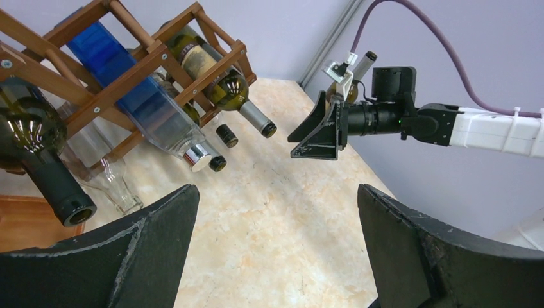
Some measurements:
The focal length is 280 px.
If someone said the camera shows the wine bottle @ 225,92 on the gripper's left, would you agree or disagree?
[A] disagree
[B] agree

B

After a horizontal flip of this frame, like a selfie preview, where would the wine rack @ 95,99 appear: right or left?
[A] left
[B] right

B

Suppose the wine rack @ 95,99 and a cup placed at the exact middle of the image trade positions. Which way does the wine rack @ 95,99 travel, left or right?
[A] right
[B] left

A

